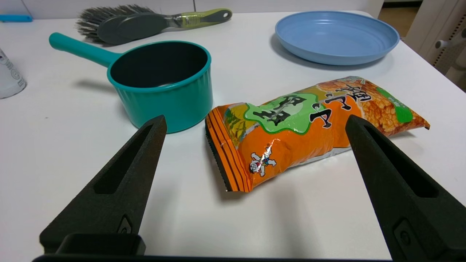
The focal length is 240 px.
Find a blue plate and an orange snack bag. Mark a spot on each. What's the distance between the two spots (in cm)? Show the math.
Blue plate: pixel (336, 36), depth ~ 44.0 cm
Orange snack bag: pixel (309, 119), depth ~ 19.5 cm
Gap in the image plane ~ 21.4 cm
Depth gap = 44.0 - 19.5 = 24.5 cm
Total distance = sqrt(gap in the image plane**2 + depth gap**2) = sqrt(21.4**2 + 24.5**2) = 32.5 cm
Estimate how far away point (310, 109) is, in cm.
20.2
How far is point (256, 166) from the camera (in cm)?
18.0
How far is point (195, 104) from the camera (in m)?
0.255
